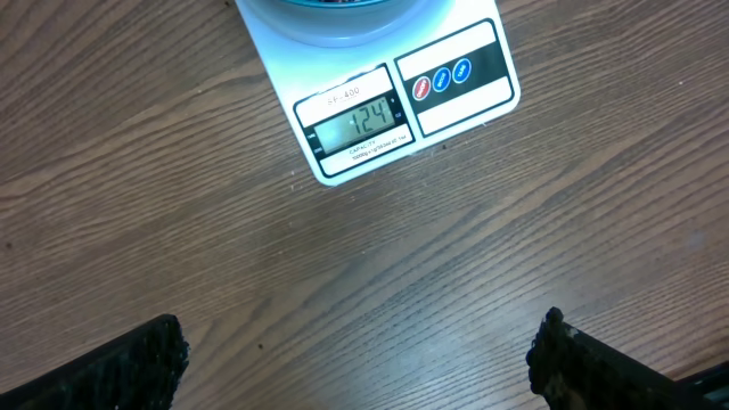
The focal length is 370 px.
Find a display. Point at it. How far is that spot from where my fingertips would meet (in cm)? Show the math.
Where the fingertips would meet: at (362, 337), depth ~ 9.5 cm
Display: at (368, 119), depth ~ 25.2 cm
Forward = object depth - fingertip depth = 25.2 - 9.5 = 15.7 cm
Right of the fingertips ~ 0.2 cm
Down from the fingertips ~ -9.3 cm
Distance = sqrt(forward**2 + right**2 + down**2) = sqrt(15.7**2 + 0.2**2 + (-9.3)**2) = 18.2 cm
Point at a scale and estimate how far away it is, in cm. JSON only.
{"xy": [391, 68], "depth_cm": 24.4}
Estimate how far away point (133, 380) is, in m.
0.077
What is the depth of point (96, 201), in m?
0.279
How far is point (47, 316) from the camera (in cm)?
29.5
